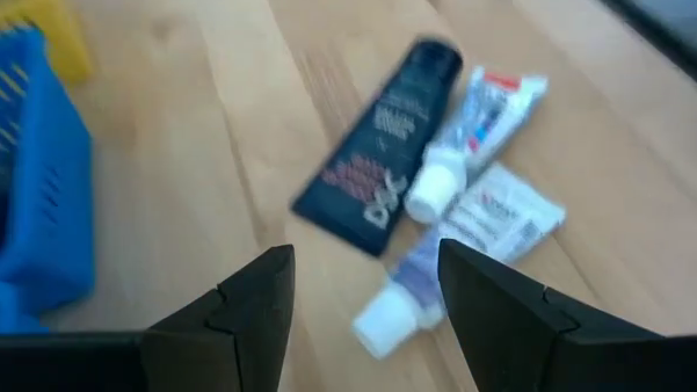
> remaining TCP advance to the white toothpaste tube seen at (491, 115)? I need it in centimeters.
7.1 cm or so.
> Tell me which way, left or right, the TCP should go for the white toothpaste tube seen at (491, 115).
Going by the photo, right.
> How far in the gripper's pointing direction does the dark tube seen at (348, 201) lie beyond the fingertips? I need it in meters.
About 0.056 m along the axis.
